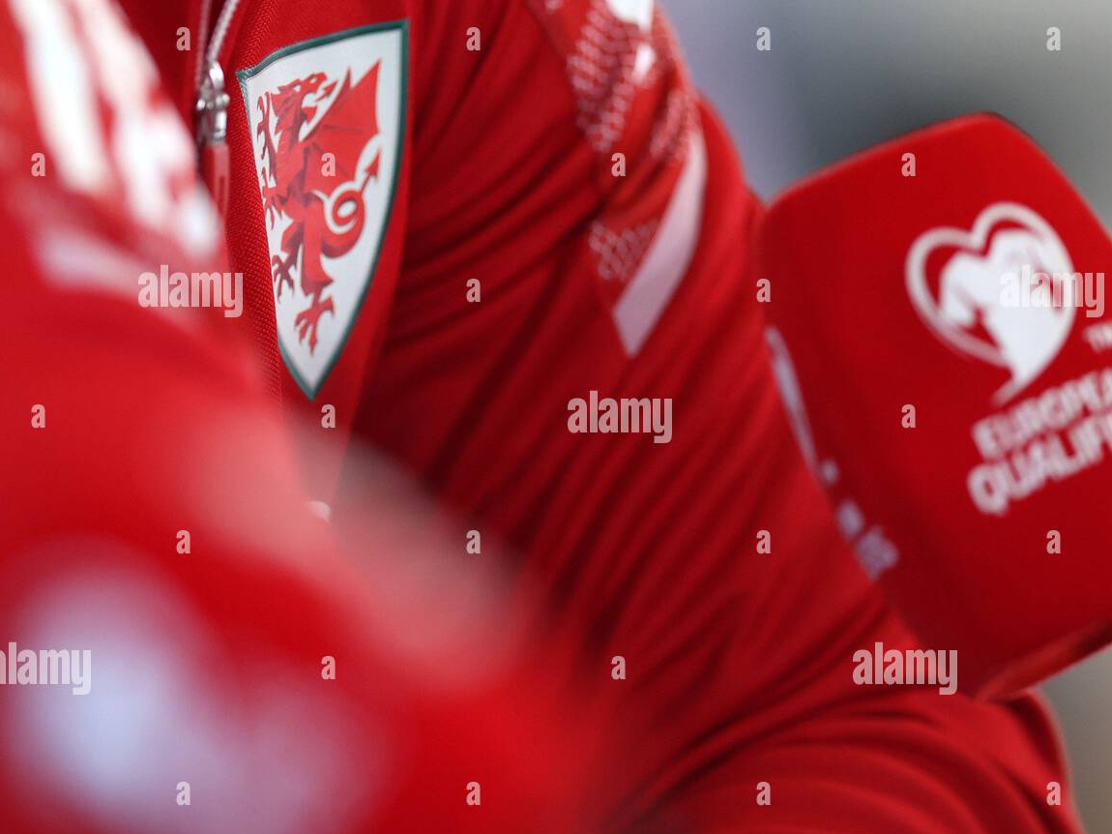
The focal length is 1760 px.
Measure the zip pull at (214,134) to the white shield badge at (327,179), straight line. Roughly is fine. 8 centimeters
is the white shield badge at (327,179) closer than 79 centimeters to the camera yep
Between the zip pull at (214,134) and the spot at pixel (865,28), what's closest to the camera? the zip pull at (214,134)
